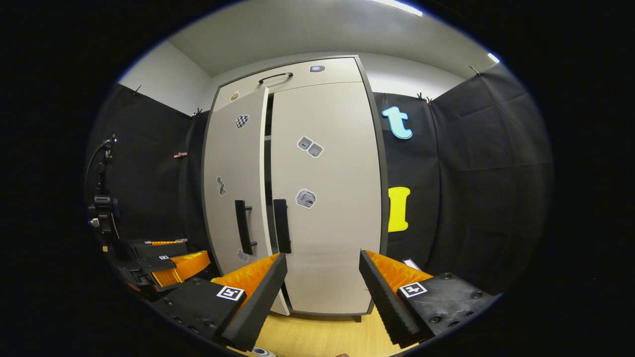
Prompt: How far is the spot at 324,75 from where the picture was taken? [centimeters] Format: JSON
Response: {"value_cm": 36.2}

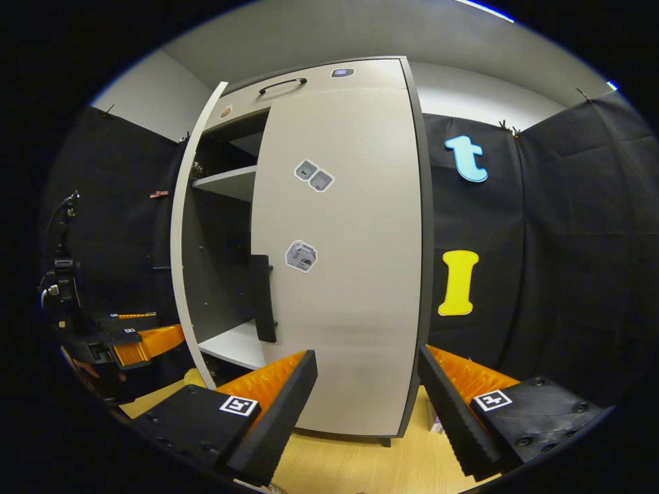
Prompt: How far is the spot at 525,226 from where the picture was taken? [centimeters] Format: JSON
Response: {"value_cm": 71.2}

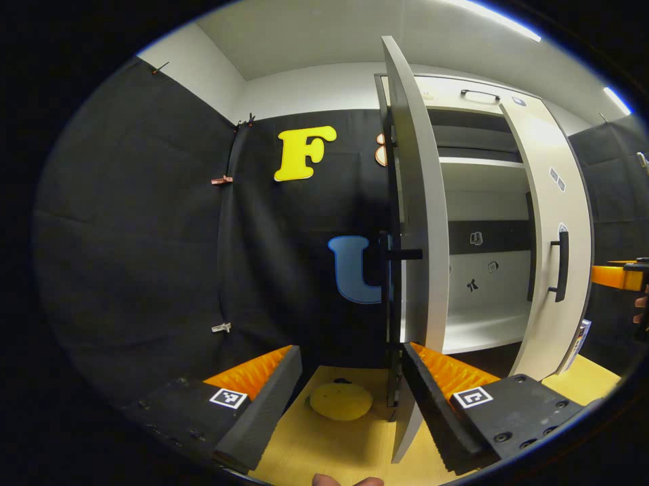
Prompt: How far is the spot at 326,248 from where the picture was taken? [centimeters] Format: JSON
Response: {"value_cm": 91.6}

